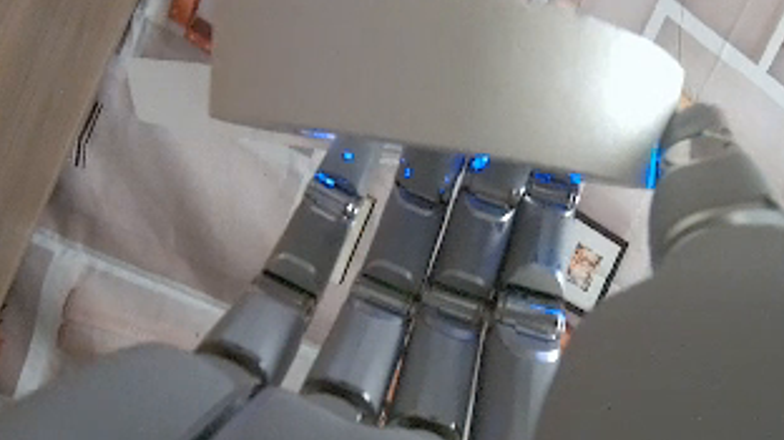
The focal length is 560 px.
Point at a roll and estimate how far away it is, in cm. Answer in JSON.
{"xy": [441, 66], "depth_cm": 9.2}
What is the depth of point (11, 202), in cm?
46.1
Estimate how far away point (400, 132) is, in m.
0.094
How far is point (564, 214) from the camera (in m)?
0.139
